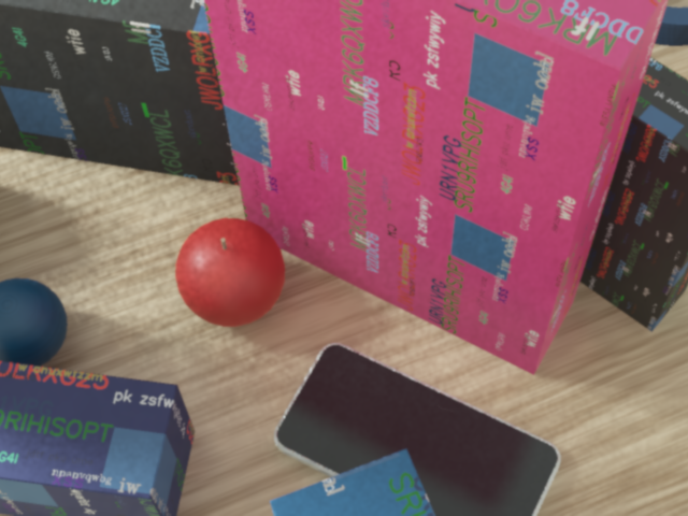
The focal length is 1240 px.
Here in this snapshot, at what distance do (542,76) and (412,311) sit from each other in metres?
0.29

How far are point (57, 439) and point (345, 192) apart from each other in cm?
20.6

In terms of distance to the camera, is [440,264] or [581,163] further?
[440,264]

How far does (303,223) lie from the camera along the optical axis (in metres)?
0.76

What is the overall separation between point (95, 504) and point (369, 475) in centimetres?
16.8

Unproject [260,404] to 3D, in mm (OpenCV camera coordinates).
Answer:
(-51, 89, 757)

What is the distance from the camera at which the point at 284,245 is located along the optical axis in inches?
31.44

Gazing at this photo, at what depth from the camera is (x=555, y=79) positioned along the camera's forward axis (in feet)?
1.68

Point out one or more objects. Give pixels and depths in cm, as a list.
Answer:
- phone [424, 419]: 74.1 cm
- ball [18, 323]: 72.7 cm
- box [59, 442]: 66.9 cm

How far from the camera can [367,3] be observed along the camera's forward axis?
53.9 centimetres

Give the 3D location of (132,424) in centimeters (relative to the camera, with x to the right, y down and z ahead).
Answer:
(-11.4, 9.0, 67.2)

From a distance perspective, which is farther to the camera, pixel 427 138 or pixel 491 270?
pixel 491 270

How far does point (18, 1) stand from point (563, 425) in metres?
0.40

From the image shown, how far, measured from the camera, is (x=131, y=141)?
2.645 ft

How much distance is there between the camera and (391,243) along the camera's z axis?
715 millimetres

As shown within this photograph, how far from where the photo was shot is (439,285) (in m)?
0.73

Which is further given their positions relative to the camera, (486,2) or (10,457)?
(10,457)

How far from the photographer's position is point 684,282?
750 millimetres
